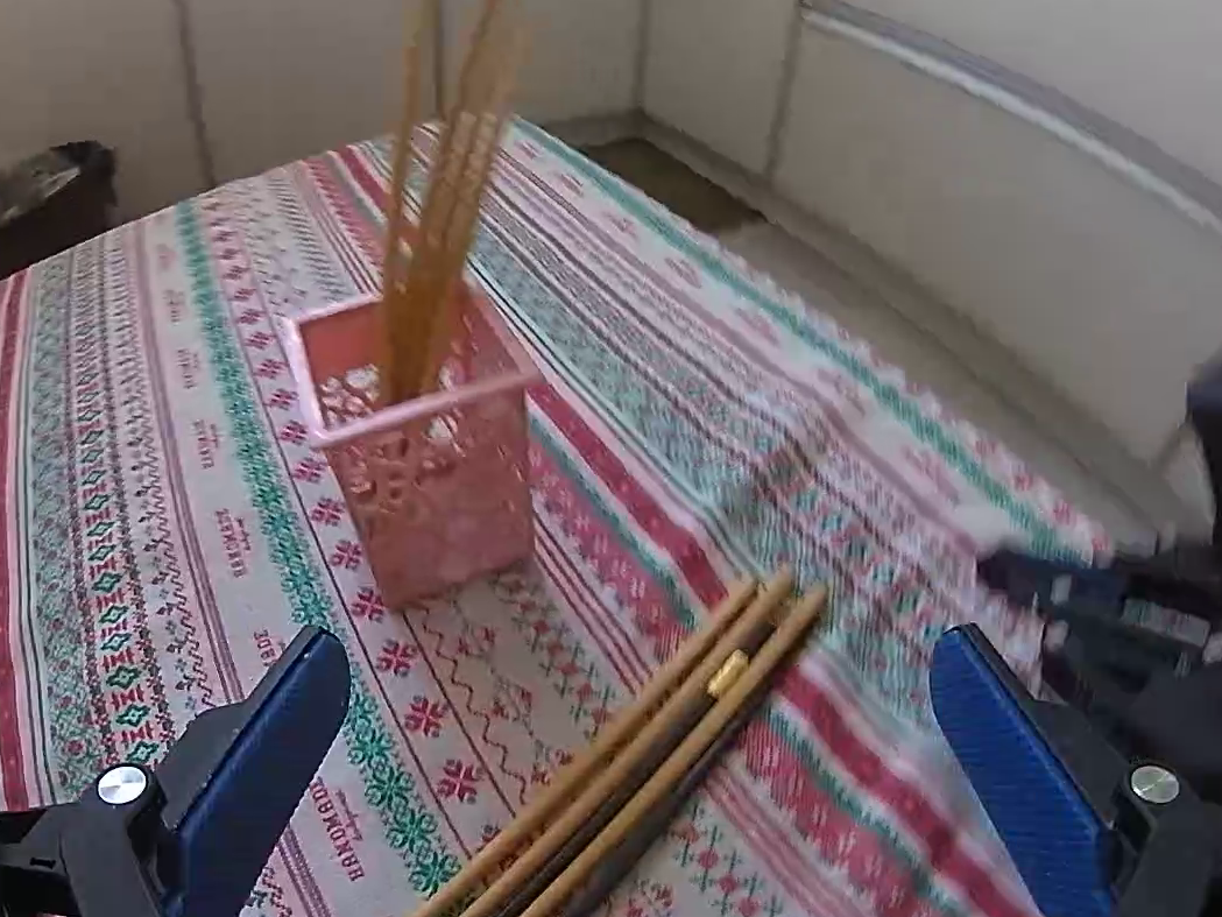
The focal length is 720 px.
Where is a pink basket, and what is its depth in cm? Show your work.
Pixel: (433, 470)
Edges: (332, 468), (524, 398)
Size in pixels = sqrt((524 - 332)**2 + (468 - 398)**2) = 204 px
Actual size ~ 6.8 cm
Depth = focal length * actual size / size in pixels = 720 * 6.8 / 204 = 24.0 cm
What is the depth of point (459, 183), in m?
0.246
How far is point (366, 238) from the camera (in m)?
0.475
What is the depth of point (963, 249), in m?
0.854
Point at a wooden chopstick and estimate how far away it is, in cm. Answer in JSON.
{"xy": [621, 728], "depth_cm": 24.7}
